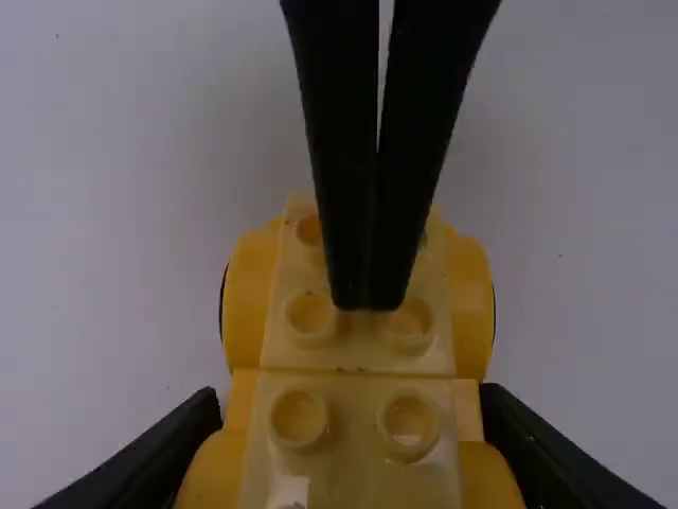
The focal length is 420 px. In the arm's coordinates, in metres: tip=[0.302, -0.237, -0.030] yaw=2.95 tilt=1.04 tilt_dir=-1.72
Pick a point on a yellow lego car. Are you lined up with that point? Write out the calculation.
Yellow lego car: pixel (352, 355)
Going straight down, the gripper lands at: (350, 408)
Gap right in the picture ≈ 0.002 m
Gap up in the picture ≈ -0.001 m
Picture right, in the arm's axes = (cos(yaw), sin(yaw)) = (cos(2.95), sin(2.95)) = (-0.982, 0.190)
Picture up, in the arm's axes = (-sin(yaw), cos(yaw)) = (-0.190, -0.982)
Move = gap right × picture right + gap up × picture up = 0.002 × (-0.982, 0.190) + (-0.001) × (-0.190, -0.982) = (-0.002, 0.001) m
Target = tip + move = (0.302, -0.237) + (-0.002, 0.001) = (0.300, -0.236) m
Length of the move = √((-0.002)² + 0.001²) = 0.002 m
Lined up (within 0.02 m)? 0.002 < 0.02, so yes
